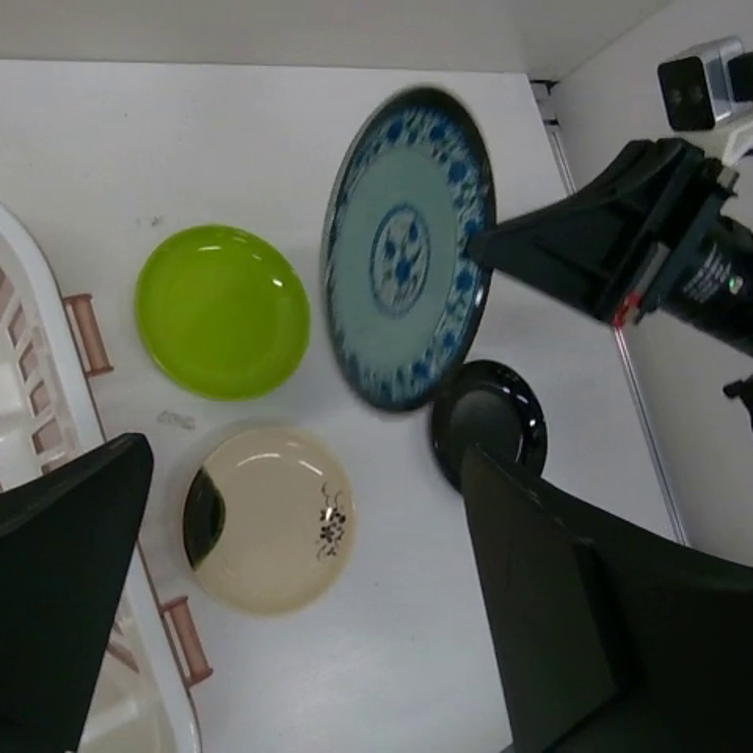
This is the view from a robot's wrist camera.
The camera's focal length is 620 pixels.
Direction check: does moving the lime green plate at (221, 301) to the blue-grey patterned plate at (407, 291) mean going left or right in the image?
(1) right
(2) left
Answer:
(1)
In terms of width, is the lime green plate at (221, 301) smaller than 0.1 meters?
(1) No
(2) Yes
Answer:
(1)
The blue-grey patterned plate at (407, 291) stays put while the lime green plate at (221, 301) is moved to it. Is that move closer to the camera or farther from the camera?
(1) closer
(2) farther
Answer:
(1)
